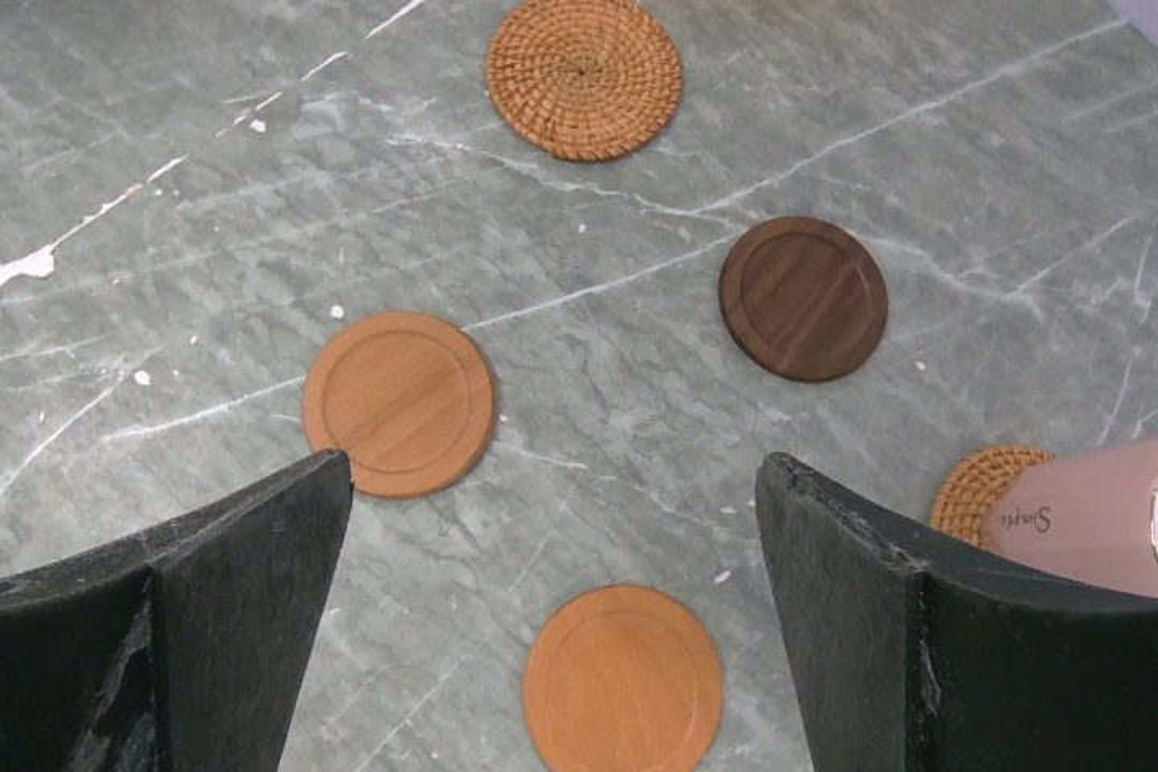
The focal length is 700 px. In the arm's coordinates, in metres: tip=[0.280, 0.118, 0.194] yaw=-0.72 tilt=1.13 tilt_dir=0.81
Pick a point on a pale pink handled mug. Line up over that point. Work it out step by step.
Pale pink handled mug: at (1121, 518)
Going straight down, the gripper lands at: (535, 521)
Gap right in the picture ≈ 0.203 m
Gap up in the picture ≈ -0.004 m
Picture right, in the arm's axes = (cos(yaw), sin(yaw)) = (cos(-0.72), sin(-0.72)) = (0.752, -0.659)
Picture up, in the arm's axes = (-sin(yaw), cos(yaw)) = (0.659, 0.752)
Move = gap right × picture right + gap up × picture up = 0.203 × (0.752, -0.659) + (-0.004) × (0.659, 0.752) = (0.150, -0.137) m
Goal = tip + move = (0.280, 0.118) + (0.150, -0.137) = (0.430, -0.019) m
Distance to move = √(0.150² + (-0.137)²) = 0.203 m
Already lined up (within 0.02 m)? 0.203 ≥ 0.02, so no
